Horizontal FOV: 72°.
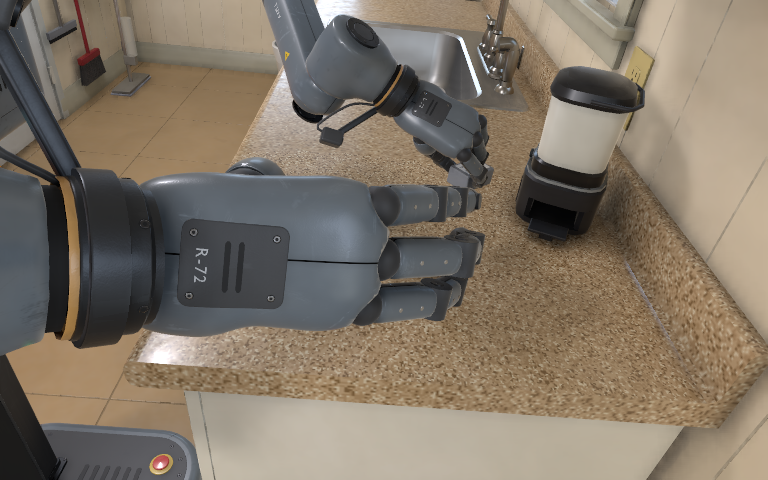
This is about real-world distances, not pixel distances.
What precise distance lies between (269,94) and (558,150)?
658 mm

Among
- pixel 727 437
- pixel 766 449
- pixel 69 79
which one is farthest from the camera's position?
pixel 69 79

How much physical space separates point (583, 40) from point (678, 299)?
60.6 centimetres

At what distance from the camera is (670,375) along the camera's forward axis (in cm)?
59.1

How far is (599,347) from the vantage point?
0.616 meters

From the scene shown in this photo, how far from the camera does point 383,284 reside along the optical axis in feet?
0.803

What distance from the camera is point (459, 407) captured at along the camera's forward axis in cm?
57.5

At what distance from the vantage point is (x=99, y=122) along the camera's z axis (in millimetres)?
2941

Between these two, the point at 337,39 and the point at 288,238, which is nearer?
the point at 288,238

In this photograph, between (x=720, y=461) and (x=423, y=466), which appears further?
(x=423, y=466)

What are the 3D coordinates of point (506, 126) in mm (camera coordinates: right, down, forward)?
(257, -239, 1112)

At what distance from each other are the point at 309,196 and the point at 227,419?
1.646ft

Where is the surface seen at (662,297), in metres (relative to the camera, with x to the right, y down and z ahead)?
(0.359, 0.074, 0.682)

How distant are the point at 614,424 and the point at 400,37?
1379 mm

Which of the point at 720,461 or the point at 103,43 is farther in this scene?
the point at 103,43

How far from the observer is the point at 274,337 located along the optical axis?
583 mm

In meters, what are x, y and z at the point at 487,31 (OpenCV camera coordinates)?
(0.290, -0.585, 1.485)

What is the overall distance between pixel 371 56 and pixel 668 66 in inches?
17.76

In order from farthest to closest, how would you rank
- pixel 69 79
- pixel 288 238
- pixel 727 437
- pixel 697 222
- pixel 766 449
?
pixel 69 79 > pixel 697 222 > pixel 727 437 > pixel 766 449 > pixel 288 238

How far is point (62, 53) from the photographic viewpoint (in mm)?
2882

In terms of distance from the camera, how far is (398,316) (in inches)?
9.62

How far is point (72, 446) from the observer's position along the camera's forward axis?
3.792ft

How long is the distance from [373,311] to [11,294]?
13.1 centimetres
